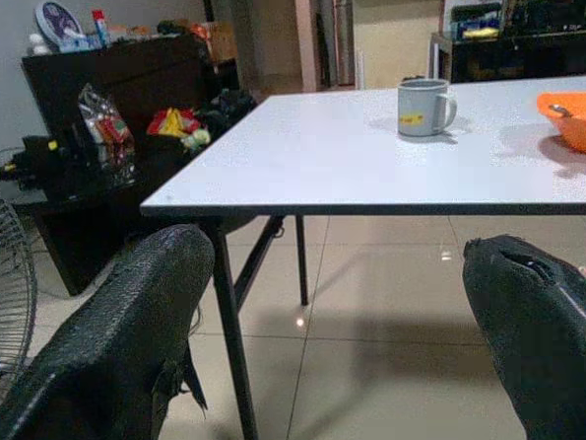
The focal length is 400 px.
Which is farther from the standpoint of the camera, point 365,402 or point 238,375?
point 365,402

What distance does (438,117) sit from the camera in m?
0.620

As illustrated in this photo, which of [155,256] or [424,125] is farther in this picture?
[424,125]

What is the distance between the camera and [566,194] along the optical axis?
42.0 centimetres

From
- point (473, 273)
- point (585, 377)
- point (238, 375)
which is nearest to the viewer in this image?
point (585, 377)

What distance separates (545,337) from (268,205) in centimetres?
42.1

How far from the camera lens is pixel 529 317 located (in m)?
0.074

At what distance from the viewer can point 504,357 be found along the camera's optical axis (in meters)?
0.082

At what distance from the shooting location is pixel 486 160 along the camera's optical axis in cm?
52.5

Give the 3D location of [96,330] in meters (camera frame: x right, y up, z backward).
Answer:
(-0.030, -0.017, -0.062)

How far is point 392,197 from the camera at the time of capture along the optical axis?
455 mm

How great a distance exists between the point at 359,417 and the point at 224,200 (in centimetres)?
66.3

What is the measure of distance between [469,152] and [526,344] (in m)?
0.536

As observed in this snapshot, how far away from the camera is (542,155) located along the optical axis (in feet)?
1.713

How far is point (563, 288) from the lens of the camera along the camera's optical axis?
0.069 m

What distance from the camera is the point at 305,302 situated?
1.272 meters

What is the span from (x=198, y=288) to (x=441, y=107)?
1.987 ft

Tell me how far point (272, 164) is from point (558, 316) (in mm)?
555

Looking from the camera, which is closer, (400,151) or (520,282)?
(520,282)

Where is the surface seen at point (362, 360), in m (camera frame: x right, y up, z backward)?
(0.183, -0.365, -1.045)

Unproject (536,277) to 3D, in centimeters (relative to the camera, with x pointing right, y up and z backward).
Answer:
(4.6, -1.1, -7.4)

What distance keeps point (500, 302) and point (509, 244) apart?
0.013m

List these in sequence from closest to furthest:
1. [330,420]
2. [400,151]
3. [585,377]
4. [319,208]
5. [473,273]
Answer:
[585,377] < [473,273] < [319,208] < [400,151] < [330,420]
